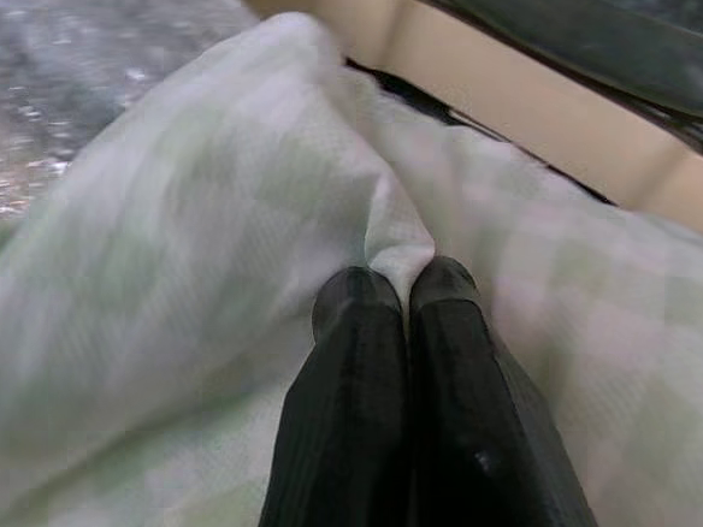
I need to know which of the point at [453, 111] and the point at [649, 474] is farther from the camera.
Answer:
the point at [453, 111]
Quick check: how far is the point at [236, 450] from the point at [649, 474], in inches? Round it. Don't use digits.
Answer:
three inches
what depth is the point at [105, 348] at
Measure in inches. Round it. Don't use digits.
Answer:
four inches
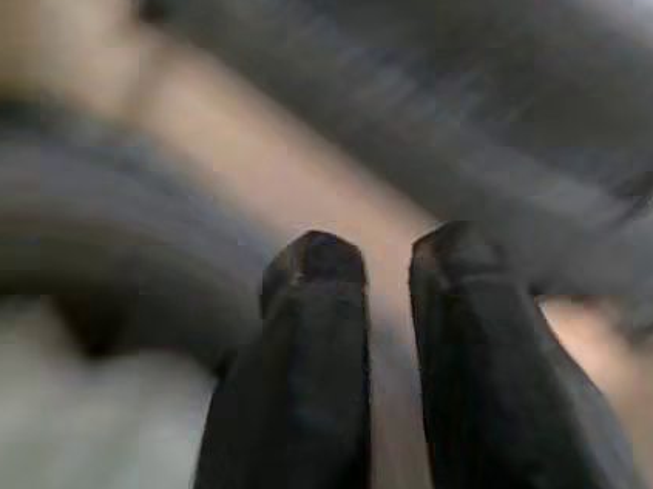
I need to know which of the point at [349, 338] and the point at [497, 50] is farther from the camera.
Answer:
the point at [497, 50]
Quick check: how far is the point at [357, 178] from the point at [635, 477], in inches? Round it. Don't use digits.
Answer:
thirteen inches
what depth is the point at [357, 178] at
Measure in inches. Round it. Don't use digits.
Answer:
fifteen inches
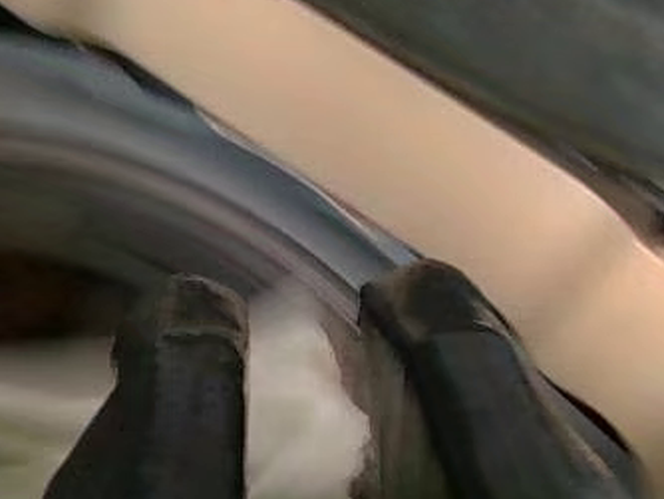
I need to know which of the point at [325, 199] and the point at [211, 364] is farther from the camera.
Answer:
the point at [325, 199]
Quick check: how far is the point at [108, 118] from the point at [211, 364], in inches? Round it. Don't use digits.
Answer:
thirteen inches
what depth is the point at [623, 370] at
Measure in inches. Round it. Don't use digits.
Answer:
thirteen inches
